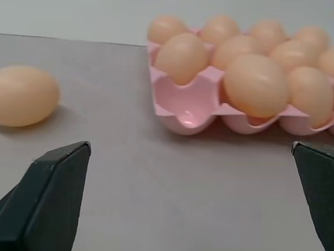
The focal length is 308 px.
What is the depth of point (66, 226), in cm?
7.8
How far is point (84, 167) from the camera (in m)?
0.10
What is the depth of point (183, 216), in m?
0.17
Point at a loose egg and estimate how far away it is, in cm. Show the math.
Pixel: (18, 95)
Edges: (18, 65), (18, 127)
Apparent size = 127 - 65 = 62 px
Actual size ≈ 3.8 cm
Distance from the camera = focal length × actual size / apparent size = 308 × 3.8 / 62 = 18.9 cm
